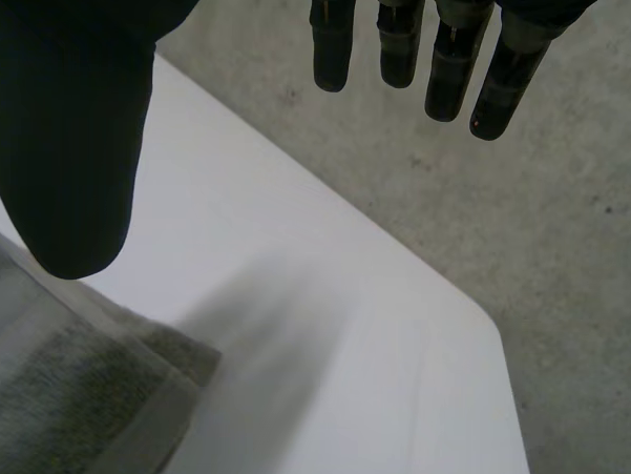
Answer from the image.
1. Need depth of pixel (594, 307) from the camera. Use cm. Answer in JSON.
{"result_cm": 57.4}
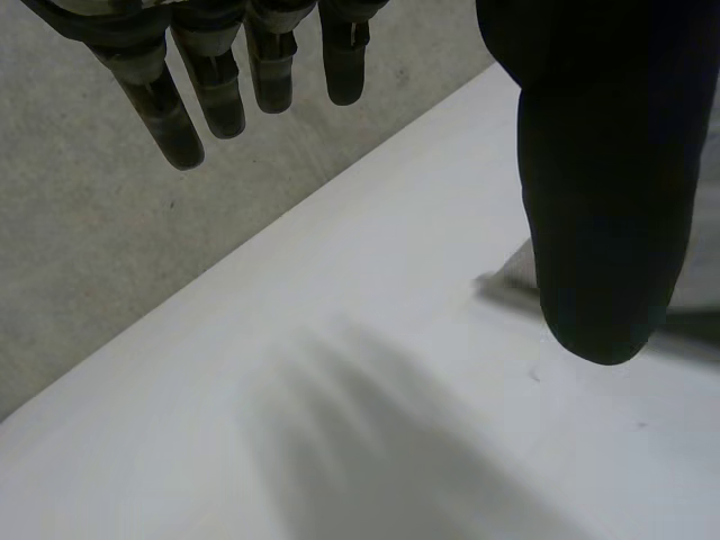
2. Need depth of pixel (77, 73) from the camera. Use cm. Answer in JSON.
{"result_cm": 51.6}
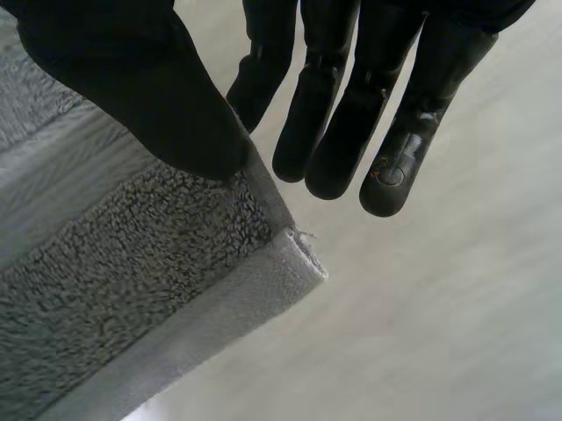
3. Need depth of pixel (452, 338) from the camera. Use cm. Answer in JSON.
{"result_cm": 51.0}
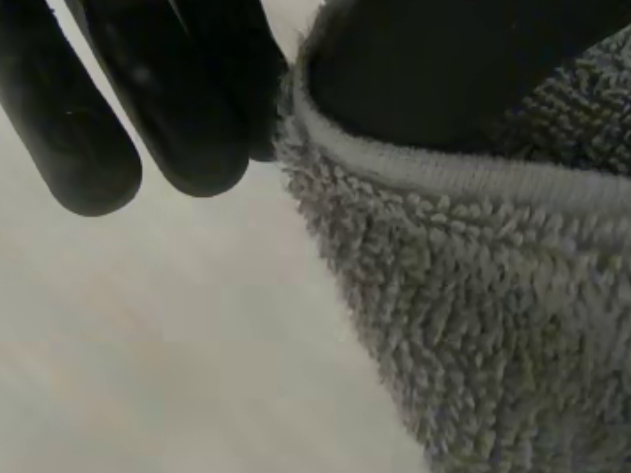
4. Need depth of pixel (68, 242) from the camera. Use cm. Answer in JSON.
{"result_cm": 51.9}
